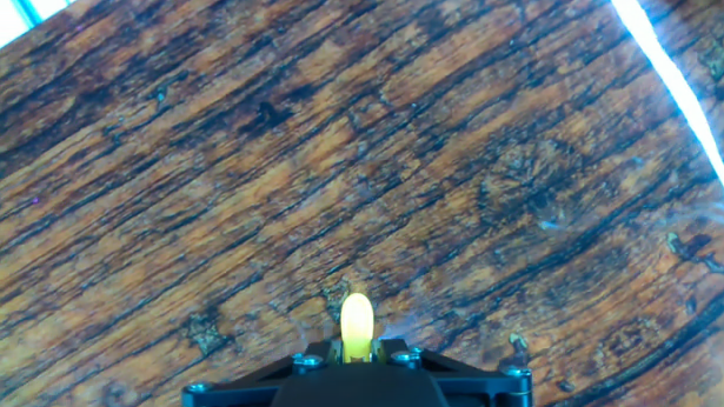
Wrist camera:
The surface at 174,72 is how far from the surface at 665,315, in centimetres? Reply in plain English.
=> A straight line from the surface at 665,315 to the surface at 174,72 would be 30 cm long.
The surface at 525,54 is how far from the surface at 13,237, in centimetres? Reply in plain English.
=> A straight line from the surface at 13,237 to the surface at 525,54 would be 29 cm long.
The surface at 498,221 is how far from the surface at 35,287, in centimetres? Reply in plain English.
=> A straight line from the surface at 35,287 to the surface at 498,221 would be 25 cm long.
In this picture, how far from the camera is the surface at 13,237, in centimetres? Reply in plain English.
=> The range from the camera to the surface at 13,237 is 28 cm.
